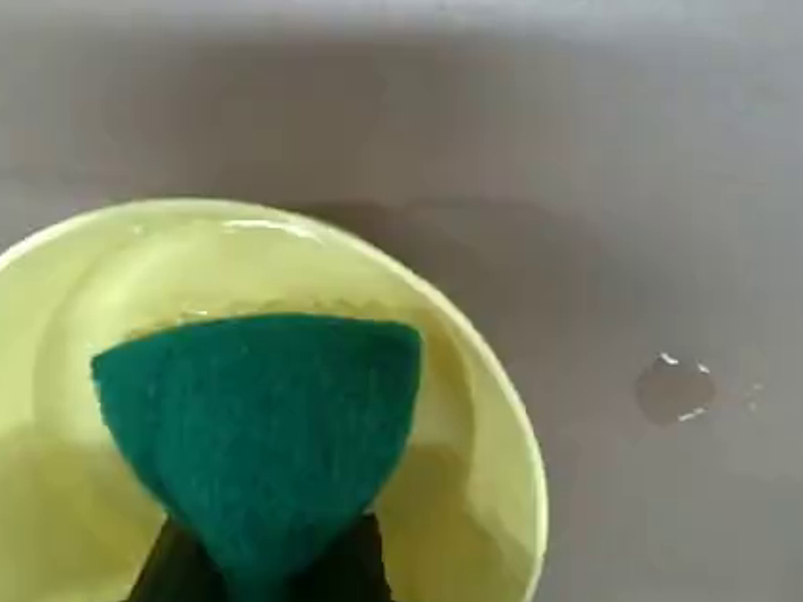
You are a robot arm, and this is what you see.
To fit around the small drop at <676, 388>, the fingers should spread 0.018 m.
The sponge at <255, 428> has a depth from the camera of 0.129 m.
